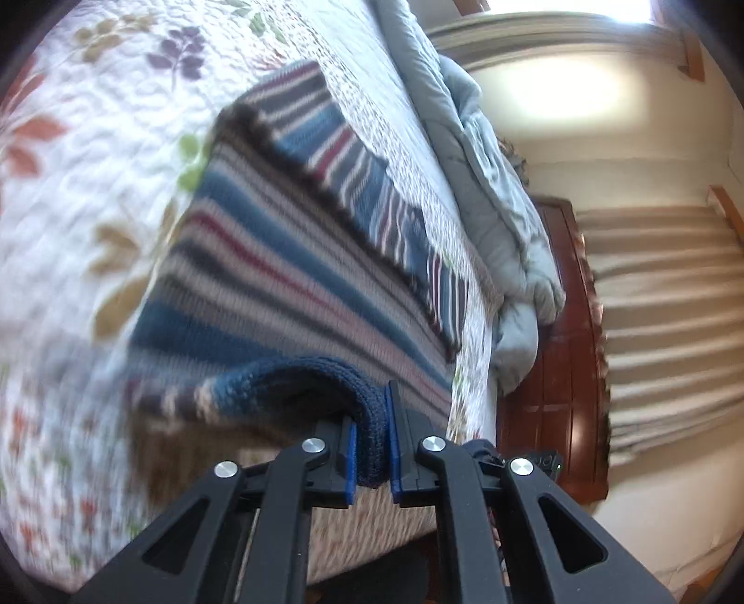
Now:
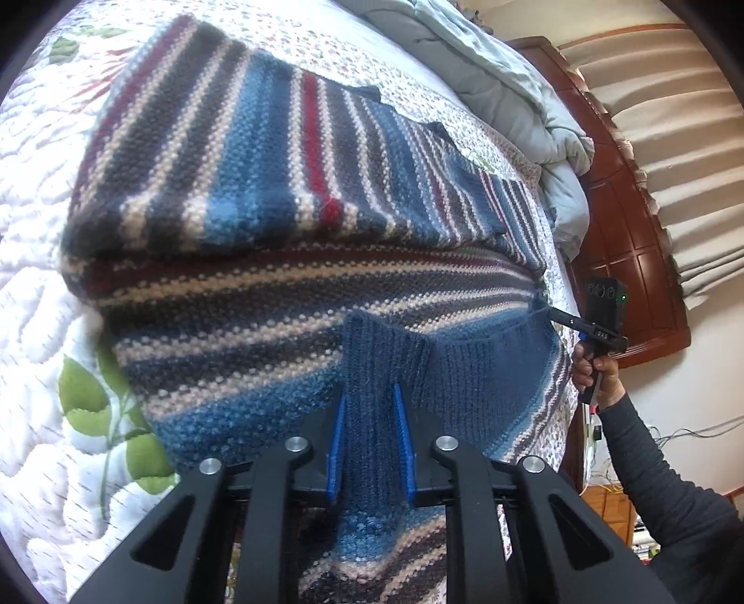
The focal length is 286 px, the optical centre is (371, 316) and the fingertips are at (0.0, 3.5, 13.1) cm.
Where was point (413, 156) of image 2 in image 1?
[380, 198]
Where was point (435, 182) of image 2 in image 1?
[386, 218]
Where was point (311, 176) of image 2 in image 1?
[320, 163]
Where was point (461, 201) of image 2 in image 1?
[399, 240]
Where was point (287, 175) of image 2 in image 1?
[311, 154]
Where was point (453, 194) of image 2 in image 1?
[394, 232]
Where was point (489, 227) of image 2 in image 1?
[412, 270]
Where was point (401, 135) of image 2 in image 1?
[380, 186]
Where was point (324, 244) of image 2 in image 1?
[308, 189]
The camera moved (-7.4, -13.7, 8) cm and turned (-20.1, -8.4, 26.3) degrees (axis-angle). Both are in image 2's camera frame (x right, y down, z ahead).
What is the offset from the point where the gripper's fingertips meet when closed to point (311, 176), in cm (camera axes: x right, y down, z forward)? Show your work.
Match in image 1: (320, 163)
Lens distortion: too large to triangulate
Estimated depth ≈ 12.7 cm
Right of the camera ≈ -3.0 cm
Down from the camera ≈ -6.9 cm
From the fingertips = (right, down, depth) - fingertips = (-3.0, -6.9, 12.7) - (0.0, 3.5, 13.1) = (-3.0, -10.4, -0.4) cm
If I closed now, would that point be between the fingertips? no
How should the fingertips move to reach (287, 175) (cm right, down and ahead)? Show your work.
Match in image 1: (311, 154)
Lens distortion: too large to triangulate
Estimated depth ≈ 11.6 cm
Right of the camera ≈ -3.9 cm
Down from the camera ≈ -6.5 cm
From the fingertips = (right, down, depth) - fingertips = (-3.9, -6.5, 11.6) - (0.0, 3.5, 13.1) = (-3.9, -10.0, -1.5) cm
If I closed now, would that point be between the fingertips? no
